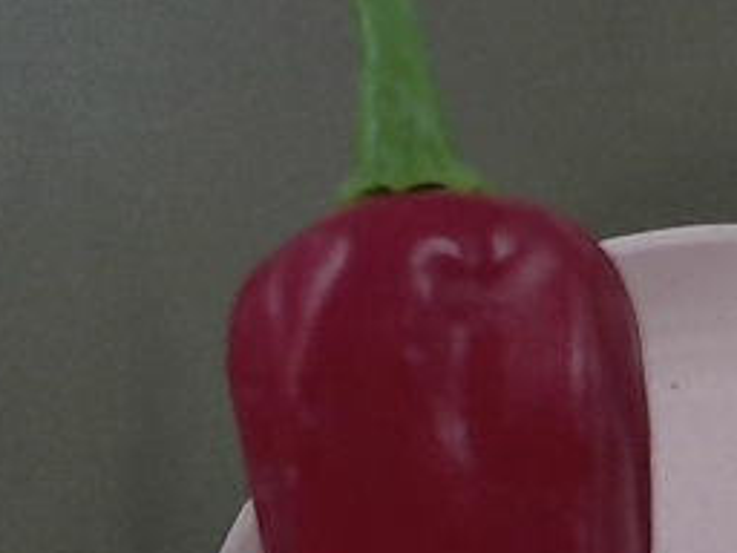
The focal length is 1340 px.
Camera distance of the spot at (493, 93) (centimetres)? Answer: 26.5 cm
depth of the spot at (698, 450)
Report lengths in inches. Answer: 9.4 in
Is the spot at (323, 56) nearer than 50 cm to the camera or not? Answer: Yes
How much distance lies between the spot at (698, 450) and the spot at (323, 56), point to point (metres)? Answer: 0.109 m
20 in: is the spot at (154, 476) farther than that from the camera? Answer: No
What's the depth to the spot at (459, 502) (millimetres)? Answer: 116 mm
